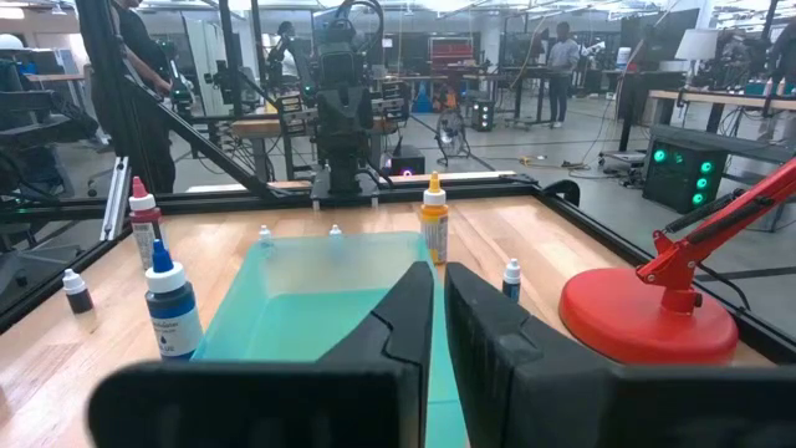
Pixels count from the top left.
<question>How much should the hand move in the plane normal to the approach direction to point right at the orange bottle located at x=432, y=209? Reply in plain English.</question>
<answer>The gripper should go 3.1 centimeters right and 10.2 centimeters down.</answer>
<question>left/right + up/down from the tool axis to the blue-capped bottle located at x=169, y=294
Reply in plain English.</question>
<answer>I'd say 16.9 centimeters left and 8.7 centimeters down.</answer>
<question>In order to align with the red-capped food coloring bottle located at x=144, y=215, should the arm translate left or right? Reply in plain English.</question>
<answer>From what I can see, left.</answer>
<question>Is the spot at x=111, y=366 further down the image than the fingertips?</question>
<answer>Yes.</answer>
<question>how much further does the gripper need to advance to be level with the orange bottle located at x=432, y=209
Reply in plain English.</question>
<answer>Still 38.0 centimeters.</answer>
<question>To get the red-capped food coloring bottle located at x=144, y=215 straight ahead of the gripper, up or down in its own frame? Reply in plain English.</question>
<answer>It's down in the gripper's frame.</answer>
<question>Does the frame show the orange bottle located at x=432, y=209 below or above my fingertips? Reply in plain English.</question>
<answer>The orange bottle located at x=432, y=209 appears above the fingertips in the frame.</answer>
